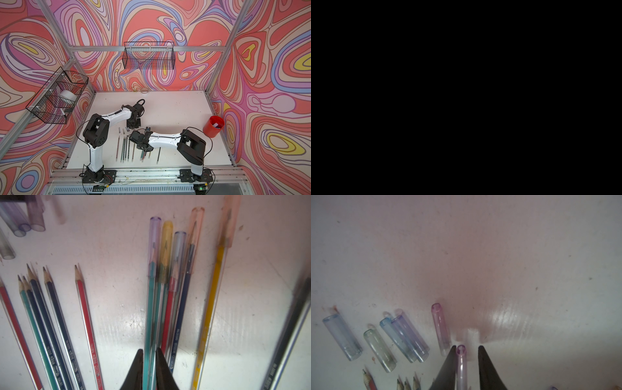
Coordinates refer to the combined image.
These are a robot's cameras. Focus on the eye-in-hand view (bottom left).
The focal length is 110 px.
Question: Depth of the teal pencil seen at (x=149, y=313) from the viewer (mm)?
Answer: roughly 112 mm

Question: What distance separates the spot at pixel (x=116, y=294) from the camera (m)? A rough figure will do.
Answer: roughly 0.12 m

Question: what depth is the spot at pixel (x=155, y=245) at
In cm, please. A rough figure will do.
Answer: roughly 10 cm

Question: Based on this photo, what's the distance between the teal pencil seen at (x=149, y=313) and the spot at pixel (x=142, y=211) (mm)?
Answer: roughly 90 mm

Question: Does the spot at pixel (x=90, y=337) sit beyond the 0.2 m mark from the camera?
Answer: no

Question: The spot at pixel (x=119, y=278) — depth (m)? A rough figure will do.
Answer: roughly 0.11 m

